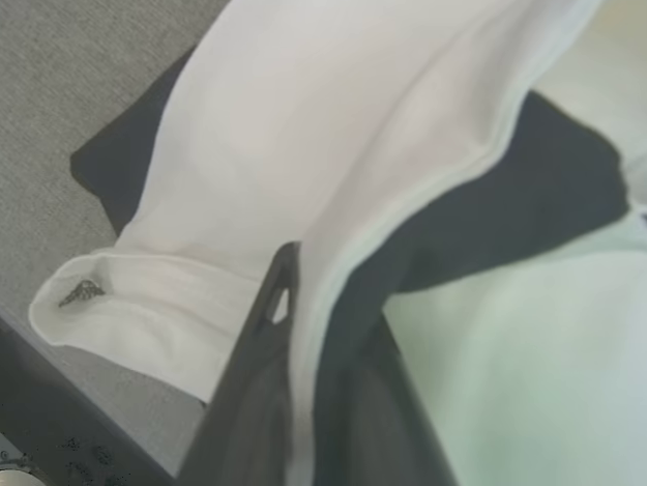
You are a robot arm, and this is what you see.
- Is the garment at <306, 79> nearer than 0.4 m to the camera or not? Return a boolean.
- True
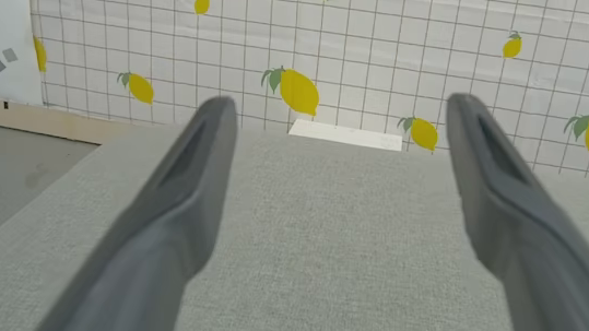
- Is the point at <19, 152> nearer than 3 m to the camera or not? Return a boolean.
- True
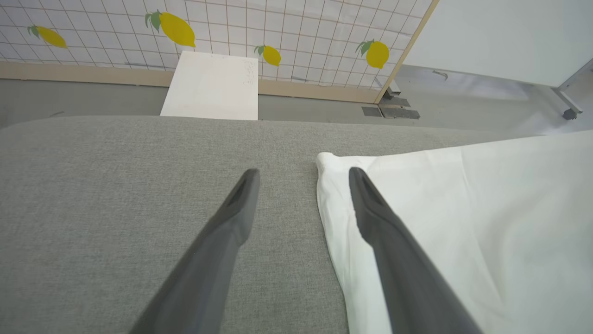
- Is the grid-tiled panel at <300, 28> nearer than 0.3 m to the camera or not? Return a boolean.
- False
